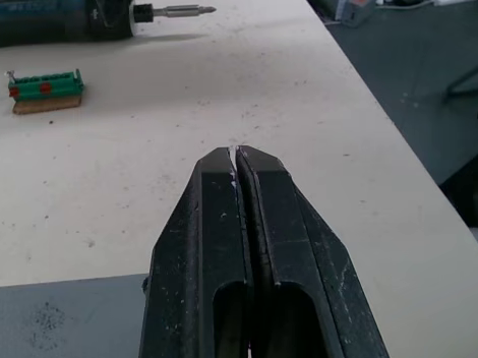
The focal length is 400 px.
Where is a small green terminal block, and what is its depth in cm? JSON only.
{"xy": [35, 87], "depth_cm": 26.3}
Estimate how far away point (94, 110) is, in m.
0.266
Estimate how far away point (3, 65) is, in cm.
30.4
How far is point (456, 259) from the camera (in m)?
0.187
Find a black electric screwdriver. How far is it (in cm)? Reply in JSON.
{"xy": [105, 13], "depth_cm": 30.1}
